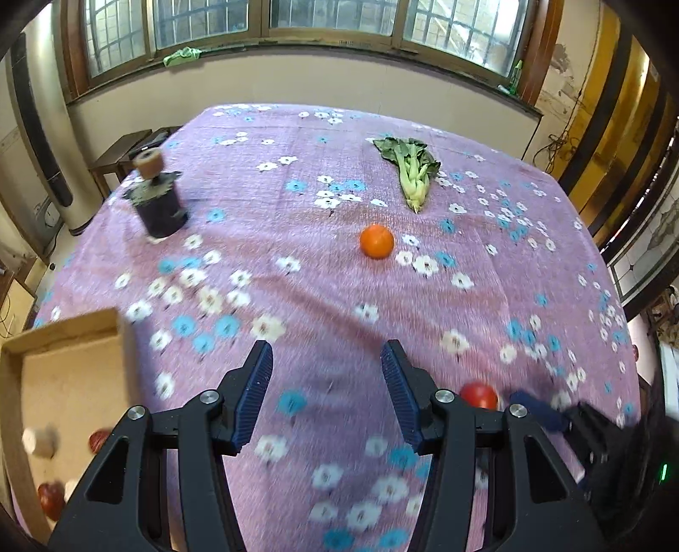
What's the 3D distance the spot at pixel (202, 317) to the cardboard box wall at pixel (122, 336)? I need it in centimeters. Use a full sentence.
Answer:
The 3D distance between the spot at pixel (202, 317) and the cardboard box wall at pixel (122, 336) comes to 7.3 cm.
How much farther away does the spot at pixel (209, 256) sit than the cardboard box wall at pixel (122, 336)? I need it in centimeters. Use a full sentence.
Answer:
Along the optical axis, the spot at pixel (209, 256) is offset behind the cardboard box wall at pixel (122, 336) by 8.7 cm.
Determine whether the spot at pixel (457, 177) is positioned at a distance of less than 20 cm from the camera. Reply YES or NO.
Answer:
NO.
